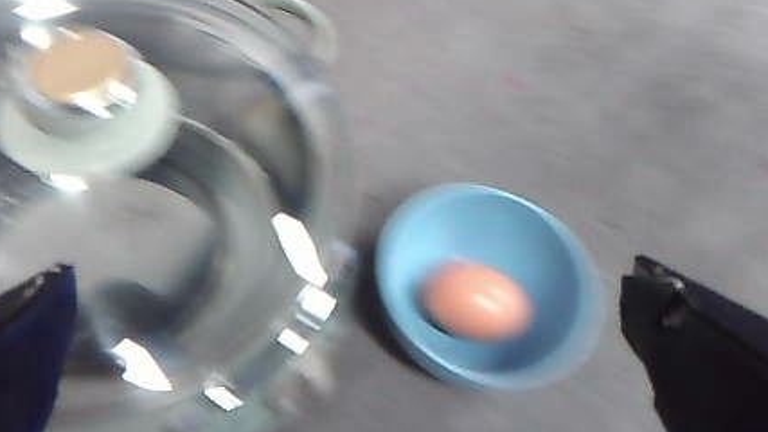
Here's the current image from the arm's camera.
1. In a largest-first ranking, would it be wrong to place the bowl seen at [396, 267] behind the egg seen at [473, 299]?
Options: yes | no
yes
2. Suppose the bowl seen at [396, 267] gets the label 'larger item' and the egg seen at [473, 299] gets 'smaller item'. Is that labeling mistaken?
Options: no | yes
no
